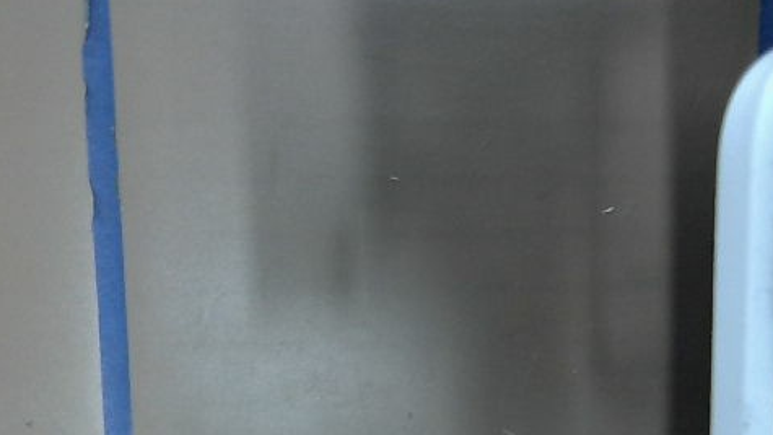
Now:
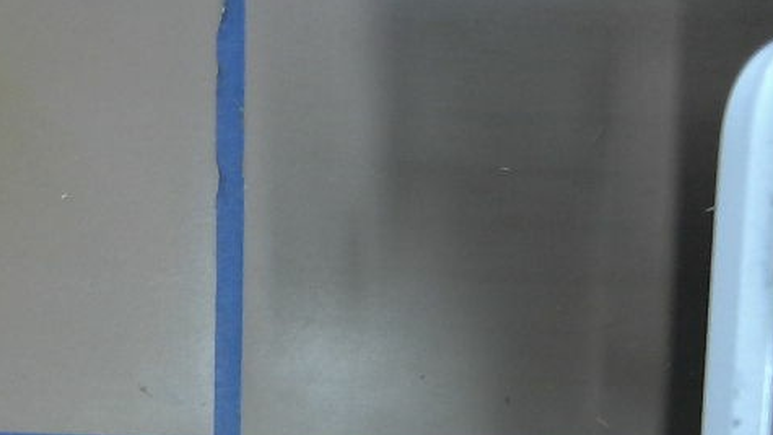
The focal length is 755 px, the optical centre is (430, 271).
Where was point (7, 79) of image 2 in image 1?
out of view
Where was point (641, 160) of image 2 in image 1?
[535, 164]
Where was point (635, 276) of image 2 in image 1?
[535, 283]
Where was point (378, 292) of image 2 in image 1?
[269, 312]
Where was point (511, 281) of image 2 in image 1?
[408, 294]
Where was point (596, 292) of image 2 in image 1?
[496, 301]
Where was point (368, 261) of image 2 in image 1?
[257, 280]
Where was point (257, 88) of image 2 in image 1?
[129, 106]
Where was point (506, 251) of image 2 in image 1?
[401, 264]
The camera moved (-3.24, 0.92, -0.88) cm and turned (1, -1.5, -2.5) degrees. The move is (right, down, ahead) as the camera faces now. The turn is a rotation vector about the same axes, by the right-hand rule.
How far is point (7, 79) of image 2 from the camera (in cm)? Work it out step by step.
Same point in image 1: out of view, so can't triangulate
Depth ≈ 26.9 cm
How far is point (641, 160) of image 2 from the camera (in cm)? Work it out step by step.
Same point in image 1: (535, 164)
Lens distortion: small
Without the rotation = (535, 164) rotated by (-1, 1.5, 2.5) degrees = (559, 182)
Parallax in x = 559 − 641 = -82 px
Pixels from centre = 559 − 430 = 129 px
Depth = (focal length × move right − pixels from centre × move ahead) / parallax = (755 × (-3.24) − 129 × (-0.88)) / (-82) = (-2446.2 − (-113.52)) / (-82) = -2332.68 / (-82) = 28.4 cm
